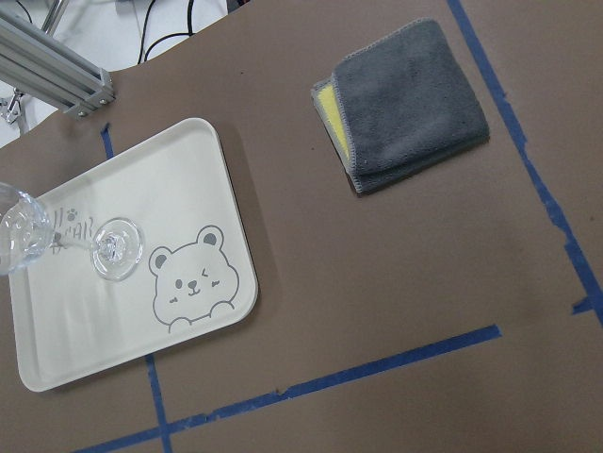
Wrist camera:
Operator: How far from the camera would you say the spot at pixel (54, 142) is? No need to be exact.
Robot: 548 mm
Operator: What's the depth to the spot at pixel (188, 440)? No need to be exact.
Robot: 412 mm
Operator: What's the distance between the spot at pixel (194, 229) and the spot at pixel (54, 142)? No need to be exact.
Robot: 249 mm
